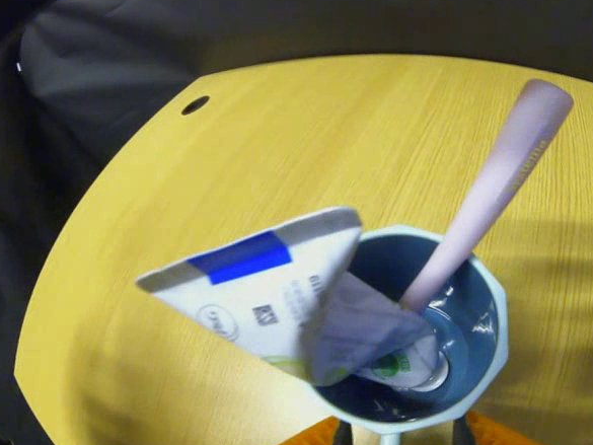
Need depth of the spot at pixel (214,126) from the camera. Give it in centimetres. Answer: 44.5 cm
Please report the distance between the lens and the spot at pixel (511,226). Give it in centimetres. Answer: 18.6 cm
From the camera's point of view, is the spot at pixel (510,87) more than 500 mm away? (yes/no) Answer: no
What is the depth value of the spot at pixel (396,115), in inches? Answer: 12.1 in
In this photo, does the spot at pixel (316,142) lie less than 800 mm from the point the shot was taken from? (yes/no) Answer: yes
